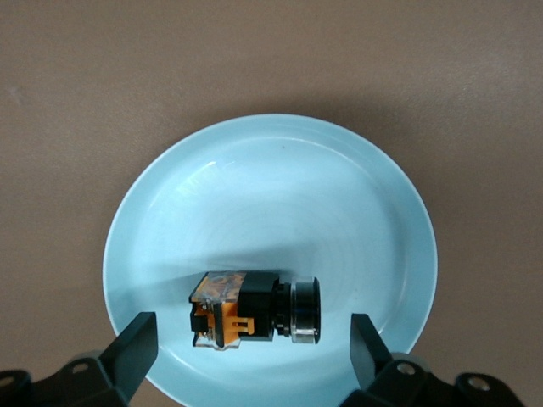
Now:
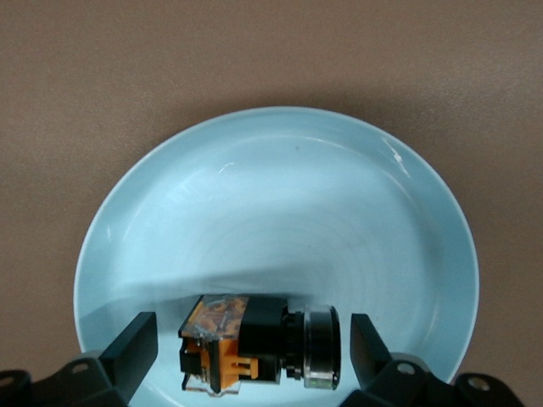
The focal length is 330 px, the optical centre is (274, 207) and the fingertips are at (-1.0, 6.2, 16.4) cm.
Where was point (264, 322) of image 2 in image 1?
[259, 289]
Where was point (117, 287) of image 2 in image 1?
[137, 267]
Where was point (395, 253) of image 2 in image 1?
[369, 235]
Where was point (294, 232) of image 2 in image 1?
[283, 218]
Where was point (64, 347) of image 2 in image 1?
[95, 316]
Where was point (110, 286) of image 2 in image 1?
[131, 265]
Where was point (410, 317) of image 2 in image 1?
[383, 290]
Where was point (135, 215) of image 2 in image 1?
[150, 206]
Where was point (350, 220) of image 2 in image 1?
[331, 208]
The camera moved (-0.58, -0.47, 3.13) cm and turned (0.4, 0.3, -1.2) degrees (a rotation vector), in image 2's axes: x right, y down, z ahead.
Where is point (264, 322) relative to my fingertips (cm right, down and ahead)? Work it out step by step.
Same point in image 1: (259, 289)
Lens distortion: small
With the camera's turn undone = (259, 289) rotated by (-0.4, -0.3, 1.2) degrees = (255, 291)
Parallax in y = 291 − 322 = -31 px
Pixels from centre = 291 − 207 = 84 px
Depth = (focal length × move down − pixels from centre × move ahead) ÷ parallax = (330 × (-0.47) − 84 × 3.13) ÷ (-31) = (-155.1 − 262.92) ÷ (-31) = -418.02 ÷ (-31) = 13.5 cm
Right of the camera = (x − centre x) × depth ÷ focal length = (264 − 274) × 13.5 ÷ 330 = -0.4 cm
Down from the camera = (y − centre y) × depth ÷ focal length = (322 − 207) × 13.5 ÷ 330 = 4.7 cm
From the fingertips = (right, down, depth) − fingertips = (-0.4, 4.7, 13.5) − (-1.0, 6.2, 16.4) = (0.6, -1.5, -2.9) cm
Would the fingertips close on that exact spot? maybe
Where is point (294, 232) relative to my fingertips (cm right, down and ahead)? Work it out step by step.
Same point in image 1: (283, 218)
Lens distortion: small
With the camera's turn undone = (283, 218) rotated by (-0.4, -0.3, 1.2) degrees = (281, 220)
Parallax in x = 281 − 294 = -13 px
Pixels from centre = 281 − 274 = 7 px
Depth = (focal length × move right − pixels from centre × move ahead) ÷ parallax = (330 × (-0.58) − 7 × 3.13) ÷ (-13) = (-191.4 − 21.91) ÷ (-13) = -213.31 ÷ (-13) = 16.4 cm
Right of the camera = (x − centre x) × depth ÷ focal length = (294 − 274) × 16.4 ÷ 330 = 1.0 cm
Down from the camera = (y − centre y) × depth ÷ focal length = (232 − 207) × 16.4 ÷ 330 = 1.2 cm
From the fingertips = (right, down, depth) − fingertips = (1.0, 1.2, 16.4) − (-1.0, 6.2, 16.4) = (2.0, -5.0, 0.0) cm
Would the fingertips close on that exact spot? no
